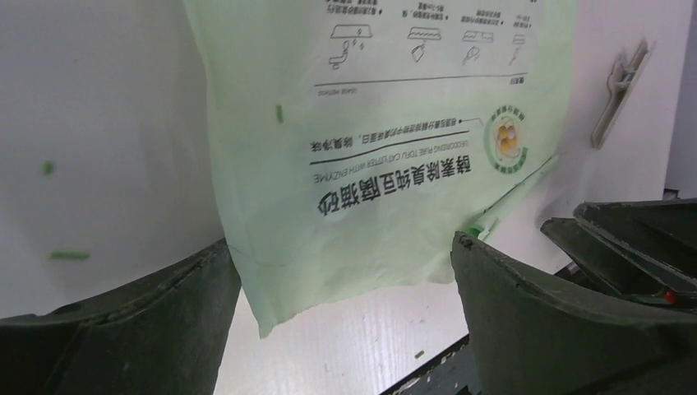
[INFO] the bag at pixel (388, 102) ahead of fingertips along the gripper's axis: 7.1 cm
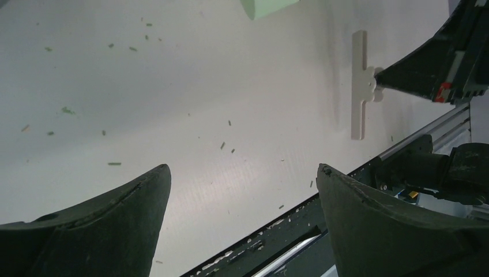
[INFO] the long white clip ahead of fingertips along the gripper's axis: 17.6 cm
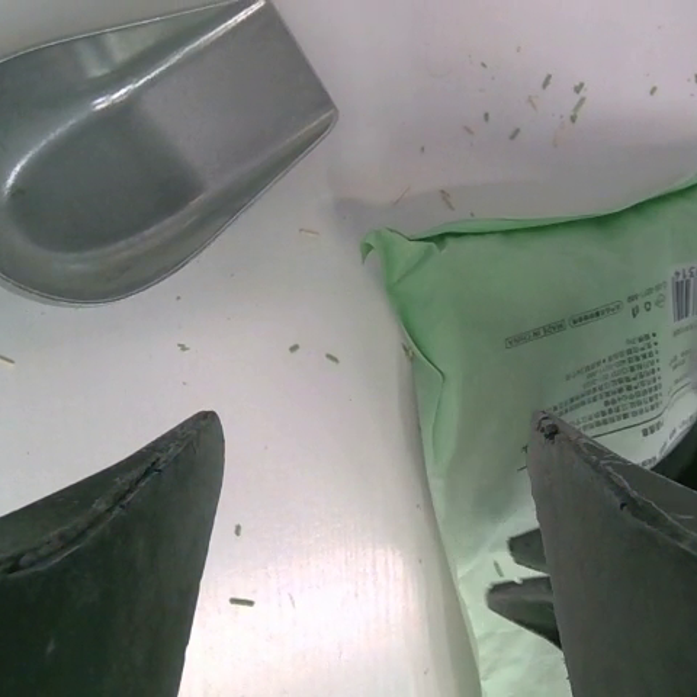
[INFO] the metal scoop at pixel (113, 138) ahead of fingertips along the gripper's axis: 12.0 cm
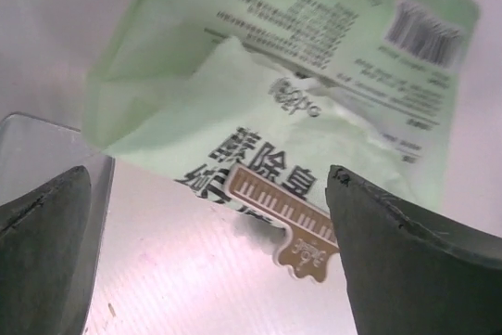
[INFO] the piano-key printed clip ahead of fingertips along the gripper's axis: 2.2 cm
